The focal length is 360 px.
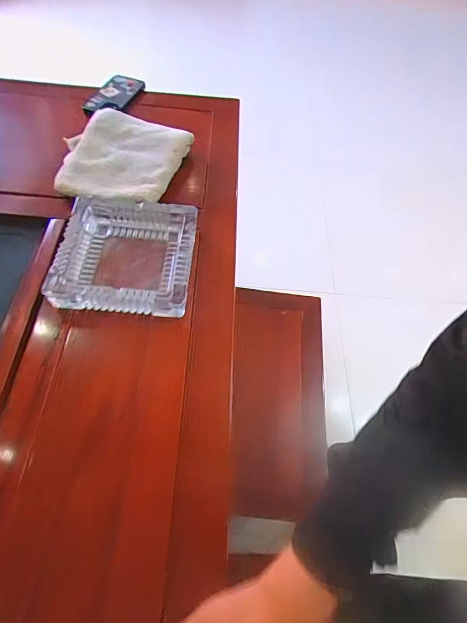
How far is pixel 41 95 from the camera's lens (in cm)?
81.1

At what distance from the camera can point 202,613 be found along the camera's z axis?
1.005ft

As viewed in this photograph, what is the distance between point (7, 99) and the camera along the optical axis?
0.804 meters

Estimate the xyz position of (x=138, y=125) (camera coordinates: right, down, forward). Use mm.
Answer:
(-172, -337, 645)

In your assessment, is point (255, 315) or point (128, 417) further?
point (255, 315)

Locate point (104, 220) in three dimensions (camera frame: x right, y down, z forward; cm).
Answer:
(-19.9, -14.0, 55.1)

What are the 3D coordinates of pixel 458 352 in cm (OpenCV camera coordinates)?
(15.5, 2.8, 24.5)

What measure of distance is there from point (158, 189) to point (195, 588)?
22.47 inches

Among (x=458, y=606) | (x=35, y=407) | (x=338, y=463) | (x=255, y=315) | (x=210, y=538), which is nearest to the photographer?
(x=35, y=407)

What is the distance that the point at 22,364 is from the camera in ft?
1.461

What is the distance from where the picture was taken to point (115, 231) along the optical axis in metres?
0.555

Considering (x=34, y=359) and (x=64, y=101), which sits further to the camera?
(x=64, y=101)

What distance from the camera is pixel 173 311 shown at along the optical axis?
463 mm

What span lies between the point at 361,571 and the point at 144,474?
440 millimetres

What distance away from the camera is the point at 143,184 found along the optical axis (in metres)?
0.569

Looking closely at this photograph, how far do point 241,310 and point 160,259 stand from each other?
360 mm

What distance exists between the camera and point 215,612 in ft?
0.995

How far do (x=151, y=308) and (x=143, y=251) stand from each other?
0.369 ft

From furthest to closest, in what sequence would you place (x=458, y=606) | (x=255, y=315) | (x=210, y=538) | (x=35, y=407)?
(x=255, y=315) → (x=458, y=606) → (x=210, y=538) → (x=35, y=407)

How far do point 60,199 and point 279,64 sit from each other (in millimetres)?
394

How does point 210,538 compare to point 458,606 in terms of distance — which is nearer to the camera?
point 210,538

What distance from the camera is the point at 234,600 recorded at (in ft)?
1.004
